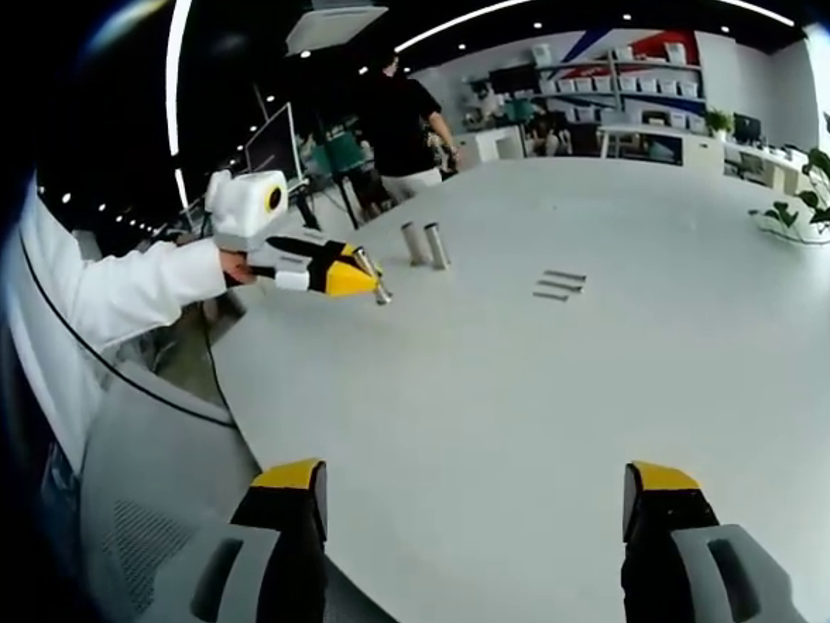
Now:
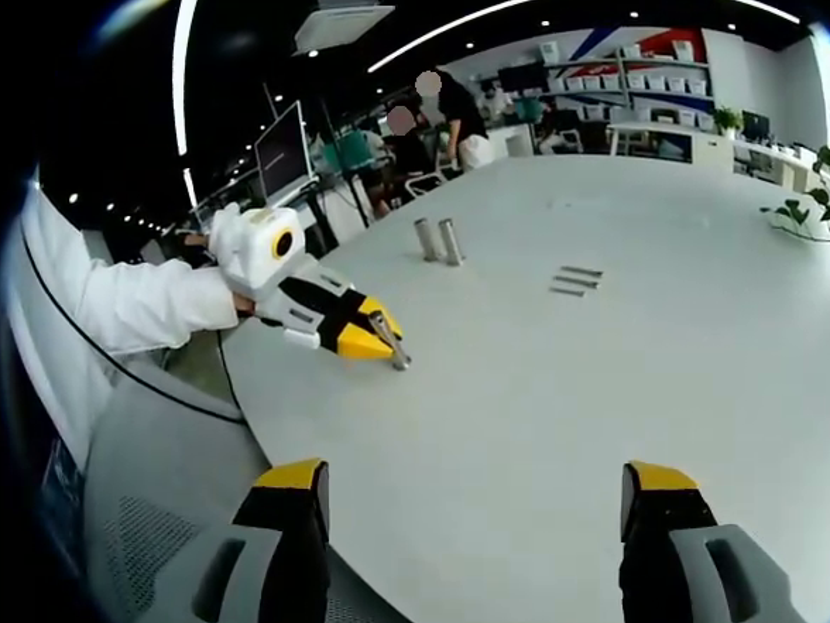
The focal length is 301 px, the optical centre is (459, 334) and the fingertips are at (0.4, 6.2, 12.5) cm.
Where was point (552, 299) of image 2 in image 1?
[537, 303]
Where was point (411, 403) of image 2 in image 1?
[401, 402]
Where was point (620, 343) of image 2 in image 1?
[604, 347]
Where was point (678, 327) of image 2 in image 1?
[664, 329]
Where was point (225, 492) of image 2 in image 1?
[216, 496]
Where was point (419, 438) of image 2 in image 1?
[408, 436]
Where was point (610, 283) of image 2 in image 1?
[595, 286]
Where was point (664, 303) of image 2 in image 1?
[649, 305]
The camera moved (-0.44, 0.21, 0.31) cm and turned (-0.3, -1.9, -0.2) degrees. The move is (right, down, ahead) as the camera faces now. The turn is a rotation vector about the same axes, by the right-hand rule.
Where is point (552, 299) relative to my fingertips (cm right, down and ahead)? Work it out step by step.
Match in image 1: (537, 303)
Lens distortion: small
Corrected for the turn = (537, 303) rotated by (0.3, 1.9, 0.2) degrees = (548, 301)
Parallax in x = 548 - 552 = -4 px, too small to triangulate
Depth: about 29.5 cm
Right of the camera: about 9.5 cm
Down from the camera: about -3.6 cm
From the fingertips = (right, down, depth) - fingertips = (9.5, -3.6, 29.5) - (0.4, 6.2, 12.5) = (9.1, -9.8, 17.0) cm
Between the fingers? no
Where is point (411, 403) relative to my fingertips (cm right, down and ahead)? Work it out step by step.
Match in image 1: (401, 402)
Lens distortion: small
Corrected for the turn = (401, 402) rotated by (0.3, 1.9, 0.2) degrees = (411, 400)
Parallax in y = 400 - 403 = -3 px, too small to triangulate
Depth: about 24.1 cm
Right of the camera: about -4.0 cm
Down from the camera: about 5.7 cm
From the fingertips = (right, down, depth) - fingertips = (-4.0, 5.7, 24.1) - (0.4, 6.2, 12.5) = (-4.4, -0.5, 11.6) cm
Between the fingers? no
